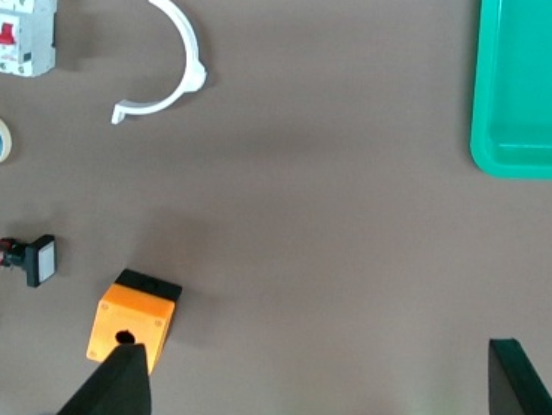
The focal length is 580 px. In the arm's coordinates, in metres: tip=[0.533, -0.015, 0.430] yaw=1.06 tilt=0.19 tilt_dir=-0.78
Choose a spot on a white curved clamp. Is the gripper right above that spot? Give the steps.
White curved clamp: pixel (196, 75)
Where the gripper would land: (364, 71)
Offset right in the picture ≈ -0.164 m
Offset up in the picture ≈ 0.000 m
Picture right, in the arm's axes = (cos(yaw), sin(yaw)) = (cos(1.06), sin(1.06)) = (0.489, 0.872)
Picture up, in the arm's axes = (-sin(yaw), cos(yaw)) = (-0.872, 0.489)
Move = offset right · picture right + offset up · picture up = -0.164 · (0.489, 0.872) + 0.000 · (-0.872, 0.489) = (-0.080, -0.143) m
Goal = tip + move = (0.533, -0.015) + (-0.080, -0.143) = (0.453, -0.158) m
Distance to move = √((-0.080)² + (-0.143)²) = 0.164 m
Lined up (within 0.02 m)? 0.164 ≥ 0.02, so no
